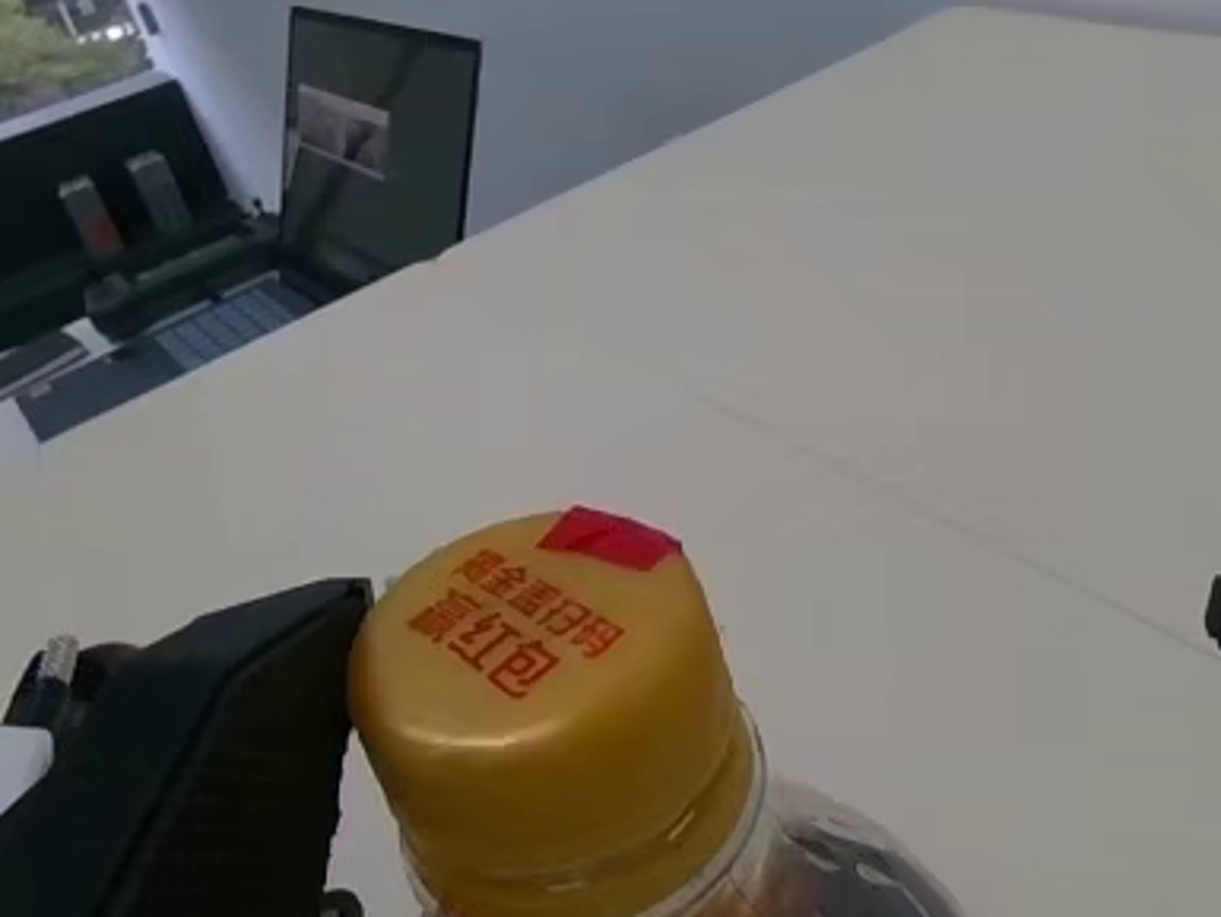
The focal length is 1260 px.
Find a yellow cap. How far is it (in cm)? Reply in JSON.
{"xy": [543, 705], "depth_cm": 8.6}
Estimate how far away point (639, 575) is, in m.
0.091
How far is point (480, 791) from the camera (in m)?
0.087
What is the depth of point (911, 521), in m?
0.376
